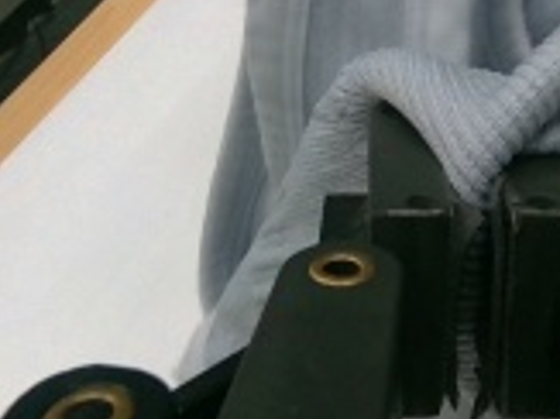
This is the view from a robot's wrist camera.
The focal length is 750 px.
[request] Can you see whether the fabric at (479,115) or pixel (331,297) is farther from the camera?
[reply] The fabric at (479,115) is deeper.
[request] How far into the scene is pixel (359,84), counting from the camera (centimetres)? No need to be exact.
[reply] It's 11 centimetres away.
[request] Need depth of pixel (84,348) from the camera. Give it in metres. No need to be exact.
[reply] Looks like 0.31 metres.
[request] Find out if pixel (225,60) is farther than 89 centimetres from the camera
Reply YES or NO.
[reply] NO.
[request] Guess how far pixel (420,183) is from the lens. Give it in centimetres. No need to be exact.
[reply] Looks like 9 centimetres.
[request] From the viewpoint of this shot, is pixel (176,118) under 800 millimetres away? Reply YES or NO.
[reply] YES.
